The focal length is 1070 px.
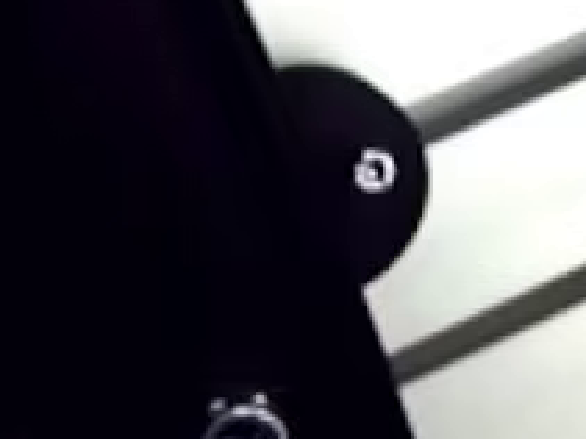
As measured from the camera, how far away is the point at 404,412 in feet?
0.71

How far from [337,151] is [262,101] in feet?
0.07

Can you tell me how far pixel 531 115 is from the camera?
0.713 ft

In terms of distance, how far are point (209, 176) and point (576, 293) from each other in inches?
3.71

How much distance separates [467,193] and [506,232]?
1.3 cm

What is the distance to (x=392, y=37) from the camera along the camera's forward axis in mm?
203

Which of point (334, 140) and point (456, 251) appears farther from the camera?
point (456, 251)

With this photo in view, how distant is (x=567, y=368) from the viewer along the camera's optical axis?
24.2 cm

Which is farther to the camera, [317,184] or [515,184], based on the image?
[515,184]

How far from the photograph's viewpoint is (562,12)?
0.21 metres

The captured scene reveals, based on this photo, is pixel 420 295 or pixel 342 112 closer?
pixel 342 112

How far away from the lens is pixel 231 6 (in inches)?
6.94

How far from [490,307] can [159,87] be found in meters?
0.09

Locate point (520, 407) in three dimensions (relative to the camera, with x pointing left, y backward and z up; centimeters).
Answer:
(-5.4, -24.3, -4.2)

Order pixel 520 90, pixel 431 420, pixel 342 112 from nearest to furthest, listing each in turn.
pixel 342 112
pixel 520 90
pixel 431 420

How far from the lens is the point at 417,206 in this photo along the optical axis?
0.21 m

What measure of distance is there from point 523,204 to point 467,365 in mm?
39

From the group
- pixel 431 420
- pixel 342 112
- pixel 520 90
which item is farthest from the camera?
pixel 431 420

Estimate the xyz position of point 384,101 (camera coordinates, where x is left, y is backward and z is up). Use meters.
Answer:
(-0.017, -0.200, 0.022)

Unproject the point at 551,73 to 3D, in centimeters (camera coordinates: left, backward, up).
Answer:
(-5.5, -21.9, 3.1)

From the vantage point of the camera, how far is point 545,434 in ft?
0.81

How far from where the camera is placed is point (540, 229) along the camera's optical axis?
0.23 meters
